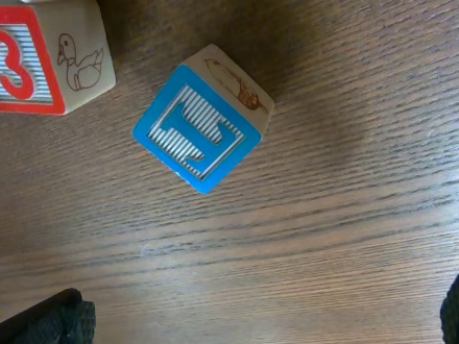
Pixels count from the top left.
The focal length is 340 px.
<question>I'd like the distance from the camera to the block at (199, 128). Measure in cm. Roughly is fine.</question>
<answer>The block at (199, 128) is at a depth of 10 centimeters.</answer>
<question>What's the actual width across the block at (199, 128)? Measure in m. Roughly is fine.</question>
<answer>The breadth of the block at (199, 128) is about 0.03 meters.</answer>
